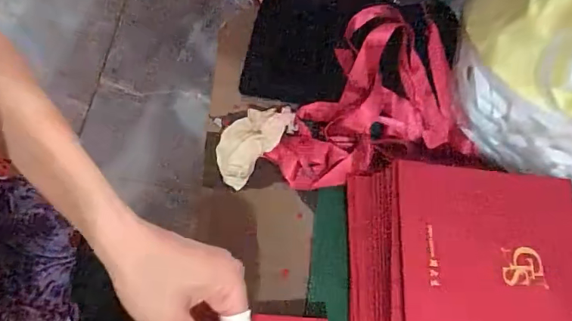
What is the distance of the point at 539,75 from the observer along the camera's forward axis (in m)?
0.334

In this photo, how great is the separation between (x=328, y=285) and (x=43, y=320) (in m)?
0.258

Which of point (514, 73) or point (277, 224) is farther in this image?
point (277, 224)

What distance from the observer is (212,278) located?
29.2cm

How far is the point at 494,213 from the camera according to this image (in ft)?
1.142

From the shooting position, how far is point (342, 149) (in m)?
0.403

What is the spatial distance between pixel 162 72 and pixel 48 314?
713 mm

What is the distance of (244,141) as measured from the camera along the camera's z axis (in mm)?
408

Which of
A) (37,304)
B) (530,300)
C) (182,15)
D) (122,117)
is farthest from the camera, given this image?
(182,15)

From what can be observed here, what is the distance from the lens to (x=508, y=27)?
0.341 m

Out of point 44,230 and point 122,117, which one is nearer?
point 44,230

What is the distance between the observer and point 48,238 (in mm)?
415

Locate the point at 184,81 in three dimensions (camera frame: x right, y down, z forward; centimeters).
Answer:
(-23.0, -17.7, 99.6)

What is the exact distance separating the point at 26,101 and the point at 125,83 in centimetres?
71.5

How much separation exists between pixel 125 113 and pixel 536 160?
82.3 cm

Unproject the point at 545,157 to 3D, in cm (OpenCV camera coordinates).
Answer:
(20.0, -0.3, 36.3)

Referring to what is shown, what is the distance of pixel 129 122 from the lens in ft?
3.203

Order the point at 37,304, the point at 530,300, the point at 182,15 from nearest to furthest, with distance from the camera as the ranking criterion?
the point at 530,300 < the point at 37,304 < the point at 182,15

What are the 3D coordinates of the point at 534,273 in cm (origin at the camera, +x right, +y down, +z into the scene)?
(17.5, 8.0, 33.6)

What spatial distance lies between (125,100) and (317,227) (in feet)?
2.321

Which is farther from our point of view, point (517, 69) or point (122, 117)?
point (122, 117)

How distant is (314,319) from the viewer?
355 mm

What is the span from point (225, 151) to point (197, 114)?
24.09 inches
